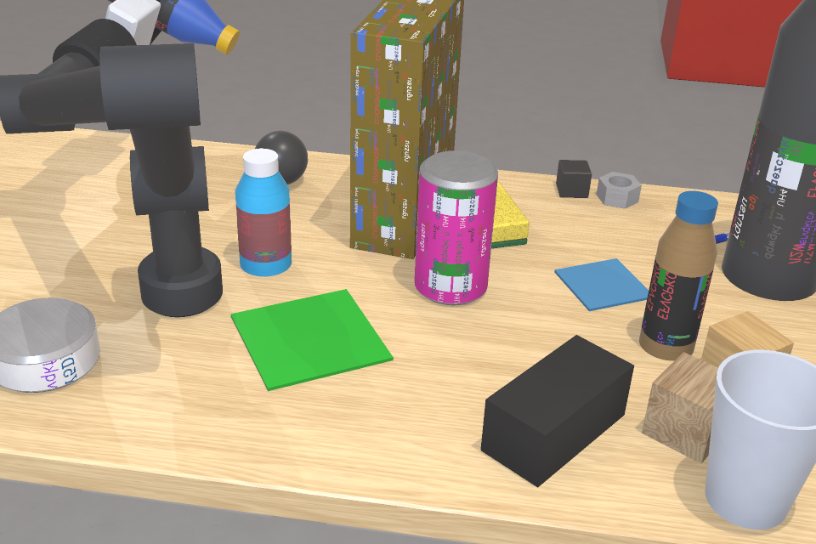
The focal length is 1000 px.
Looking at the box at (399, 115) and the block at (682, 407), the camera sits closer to the block.
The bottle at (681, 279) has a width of 0.04 meters.
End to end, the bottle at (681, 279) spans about 0.14 meters.
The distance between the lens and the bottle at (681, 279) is 0.78 meters.
